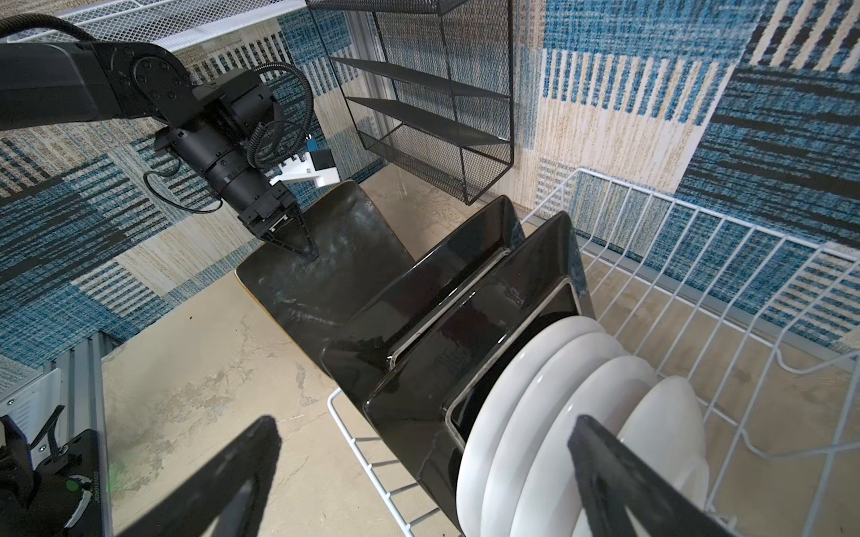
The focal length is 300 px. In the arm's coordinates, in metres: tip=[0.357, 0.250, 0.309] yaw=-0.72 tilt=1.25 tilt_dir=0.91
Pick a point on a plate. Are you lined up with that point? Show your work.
Plate: pixel (509, 388)
Spot straight below the gripper: (460, 516)
Offset right in the picture ≈ 0.043 m
Offset up in the picture ≈ 0.057 m
Picture right, in the arm's axes = (cos(yaw), sin(yaw)) = (cos(-0.72), sin(-0.72)) = (0.752, -0.659)
Picture up, in the arm's axes = (-sin(yaw), cos(yaw)) = (0.659, 0.752)
Move = offset right × picture right + offset up × picture up = 0.043 × (0.752, -0.659) + 0.057 × (0.659, 0.752) = (0.070, 0.015) m
Goal = tip + move = (0.357, 0.250) + (0.070, 0.015) = (0.427, 0.265) m
Length of the move = √(0.070² + 0.015²) = 0.072 m
Lined up (within 0.02 m)? 0.072 ≥ 0.02, so no
